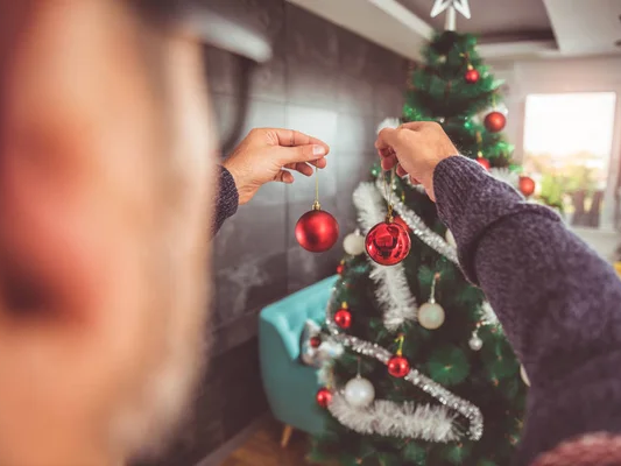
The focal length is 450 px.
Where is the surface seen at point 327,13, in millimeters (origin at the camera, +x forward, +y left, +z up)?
(2478, -96, 1200)

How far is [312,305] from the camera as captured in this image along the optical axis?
2.32 metres

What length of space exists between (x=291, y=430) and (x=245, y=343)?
19.1 inches

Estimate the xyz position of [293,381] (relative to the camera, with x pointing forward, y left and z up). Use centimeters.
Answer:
(203, 8, -67)

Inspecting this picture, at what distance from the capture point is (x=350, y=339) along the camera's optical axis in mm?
1308

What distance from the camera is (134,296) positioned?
0.63 m

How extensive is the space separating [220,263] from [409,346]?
96 cm

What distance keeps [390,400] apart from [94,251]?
1.05 metres

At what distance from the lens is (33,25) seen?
405 mm

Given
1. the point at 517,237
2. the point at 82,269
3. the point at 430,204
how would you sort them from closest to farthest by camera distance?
the point at 517,237 < the point at 82,269 < the point at 430,204

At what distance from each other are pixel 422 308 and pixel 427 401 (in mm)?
297

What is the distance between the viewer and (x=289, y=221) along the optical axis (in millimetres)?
2358

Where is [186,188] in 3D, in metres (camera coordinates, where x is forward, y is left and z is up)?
(0.92, 0.25, 0.09)

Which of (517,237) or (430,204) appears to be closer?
(517,237)

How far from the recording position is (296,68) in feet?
7.66

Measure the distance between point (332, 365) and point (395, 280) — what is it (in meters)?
0.40

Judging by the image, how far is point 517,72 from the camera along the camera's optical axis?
381cm

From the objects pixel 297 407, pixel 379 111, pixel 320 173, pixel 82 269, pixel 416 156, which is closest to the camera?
pixel 82 269

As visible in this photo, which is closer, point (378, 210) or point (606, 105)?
point (378, 210)

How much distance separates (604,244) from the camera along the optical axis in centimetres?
377

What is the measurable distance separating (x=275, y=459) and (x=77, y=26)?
2.06 meters

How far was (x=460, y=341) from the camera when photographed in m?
1.23

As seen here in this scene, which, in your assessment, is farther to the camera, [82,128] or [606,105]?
[606,105]
